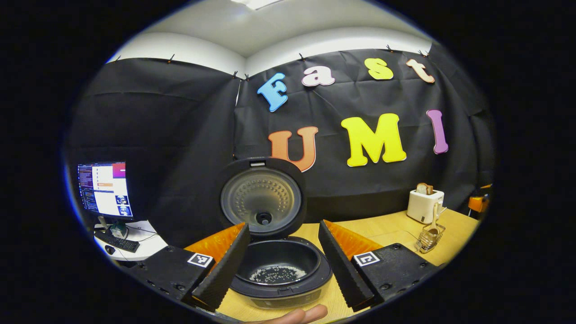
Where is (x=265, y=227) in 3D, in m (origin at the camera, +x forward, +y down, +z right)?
(0.307, 0.175, -0.053)

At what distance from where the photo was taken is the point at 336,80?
25.91 inches

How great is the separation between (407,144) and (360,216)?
0.477 metres

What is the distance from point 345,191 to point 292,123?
499 millimetres

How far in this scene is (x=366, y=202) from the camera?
605 millimetres

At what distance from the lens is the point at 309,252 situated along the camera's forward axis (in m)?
0.255

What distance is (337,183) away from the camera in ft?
2.133

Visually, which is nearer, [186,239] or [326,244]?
[326,244]

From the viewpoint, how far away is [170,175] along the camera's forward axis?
60.5 cm

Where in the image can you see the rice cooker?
(276, 270)

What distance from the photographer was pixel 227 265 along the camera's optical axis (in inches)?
2.59

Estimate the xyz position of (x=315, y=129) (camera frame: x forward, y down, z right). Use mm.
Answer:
(714, -201, 147)

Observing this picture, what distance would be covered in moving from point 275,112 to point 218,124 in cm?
38.6

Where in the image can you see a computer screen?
(105, 189)

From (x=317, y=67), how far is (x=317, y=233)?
1.060 metres

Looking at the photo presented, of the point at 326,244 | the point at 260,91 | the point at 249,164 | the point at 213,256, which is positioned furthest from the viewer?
the point at 260,91

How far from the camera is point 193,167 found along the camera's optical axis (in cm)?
70.5

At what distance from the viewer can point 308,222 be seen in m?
0.701

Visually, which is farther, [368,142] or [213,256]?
[368,142]
